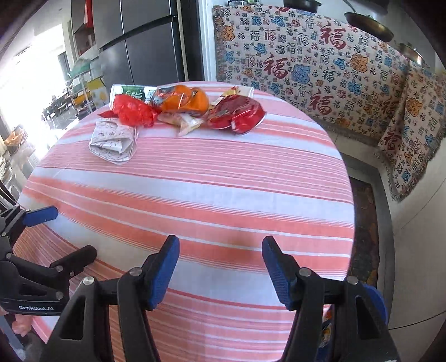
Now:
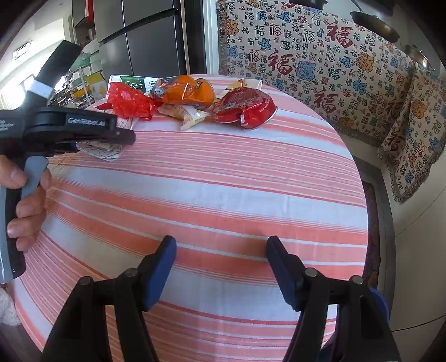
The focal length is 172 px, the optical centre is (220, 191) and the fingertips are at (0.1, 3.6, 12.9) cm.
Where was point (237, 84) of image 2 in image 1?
[230, 91]
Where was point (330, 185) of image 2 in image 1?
[316, 183]
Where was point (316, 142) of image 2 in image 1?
[304, 143]
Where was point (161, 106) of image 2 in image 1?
[160, 114]
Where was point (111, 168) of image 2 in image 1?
[116, 171]
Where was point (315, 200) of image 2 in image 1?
[300, 196]
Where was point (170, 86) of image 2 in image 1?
[168, 96]
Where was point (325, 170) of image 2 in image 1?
[312, 169]
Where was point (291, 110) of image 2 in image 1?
[283, 114]
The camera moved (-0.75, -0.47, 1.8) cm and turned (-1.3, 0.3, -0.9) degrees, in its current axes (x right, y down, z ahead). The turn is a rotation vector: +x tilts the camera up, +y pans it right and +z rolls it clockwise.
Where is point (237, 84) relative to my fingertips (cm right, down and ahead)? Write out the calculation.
Match in image 1: (230, 91)
Lens distortion: too large to triangulate
Estimated depth ≈ 23.9 cm
Right of the camera ≈ 2.8 cm
Down from the camera ≈ -17.5 cm
From the fingertips = (right, down, depth) − fingertips = (2.8, -17.5, 23.9) − (0.1, 3.6, 12.9) = (2.7, -21.1, 11.0) cm
Between the fingers? no
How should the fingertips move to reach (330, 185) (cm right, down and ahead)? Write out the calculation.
Match in image 1: (316, 183)
Lens distortion: too large to triangulate
Estimated depth ≈ 14.6 cm
Right of the camera ≈ 11.1 cm
Down from the camera ≈ -0.7 cm
From the fingertips = (right, down, depth) − fingertips = (11.1, -0.7, 14.6) − (0.1, 3.6, 12.9) = (11.0, -4.3, 1.7) cm
Between the fingers? no
